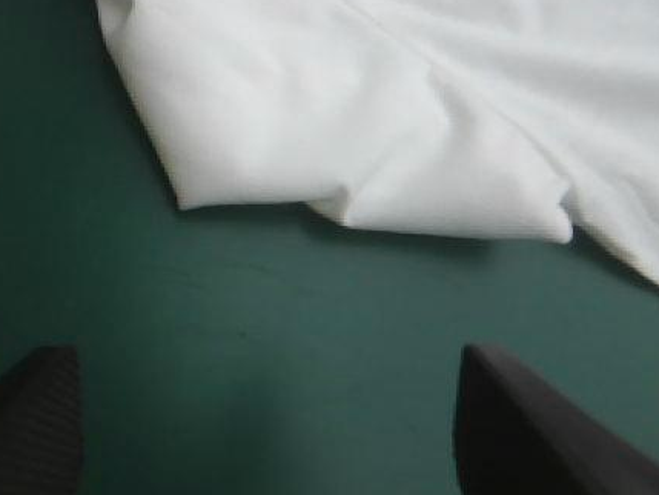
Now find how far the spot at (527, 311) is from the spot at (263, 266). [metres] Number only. 0.083
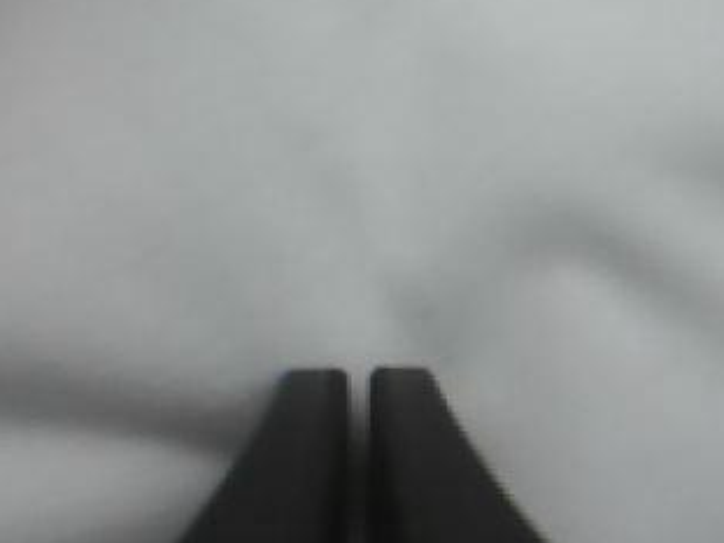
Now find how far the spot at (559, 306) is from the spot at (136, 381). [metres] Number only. 0.048
